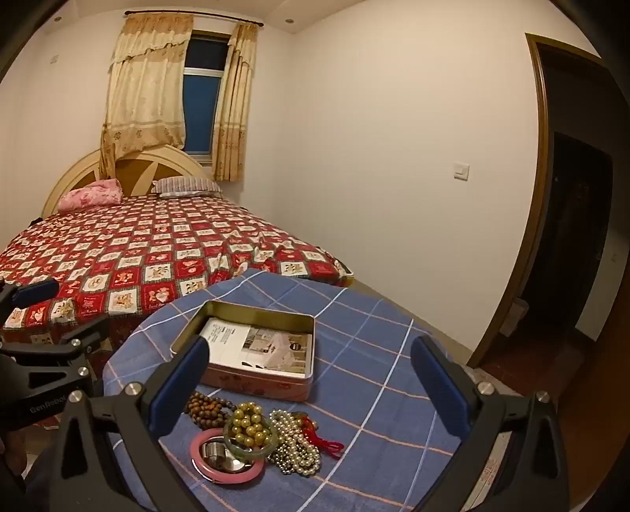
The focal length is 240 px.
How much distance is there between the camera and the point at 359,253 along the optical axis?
1799mm

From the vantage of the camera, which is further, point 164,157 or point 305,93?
point 305,93

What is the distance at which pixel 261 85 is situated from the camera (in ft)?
6.727

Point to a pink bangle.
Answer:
(226, 457)

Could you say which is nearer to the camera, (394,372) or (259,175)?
(394,372)

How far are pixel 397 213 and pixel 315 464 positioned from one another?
1.514 meters

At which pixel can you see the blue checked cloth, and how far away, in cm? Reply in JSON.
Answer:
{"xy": [374, 354], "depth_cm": 39.8}

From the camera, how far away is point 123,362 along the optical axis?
26.5 centimetres

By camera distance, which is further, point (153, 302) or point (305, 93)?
point (305, 93)

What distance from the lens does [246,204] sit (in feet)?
8.481

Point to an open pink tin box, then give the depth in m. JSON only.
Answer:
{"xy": [258, 380], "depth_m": 0.280}

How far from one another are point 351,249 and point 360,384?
158.2 cm

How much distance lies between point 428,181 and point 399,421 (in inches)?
53.86

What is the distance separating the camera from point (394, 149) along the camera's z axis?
138.9 cm

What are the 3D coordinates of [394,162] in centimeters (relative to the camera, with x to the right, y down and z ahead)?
(57.3, -70.2, 141.2)

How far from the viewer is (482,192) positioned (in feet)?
3.262

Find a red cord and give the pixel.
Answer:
(328, 445)

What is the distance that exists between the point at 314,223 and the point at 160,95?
1971 millimetres

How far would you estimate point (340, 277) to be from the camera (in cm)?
77.7

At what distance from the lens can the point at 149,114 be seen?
149.5 centimetres

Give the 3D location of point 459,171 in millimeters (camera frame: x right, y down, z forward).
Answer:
(852, -546, 1075)

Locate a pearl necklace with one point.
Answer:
[293,445]

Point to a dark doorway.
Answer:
(575, 236)
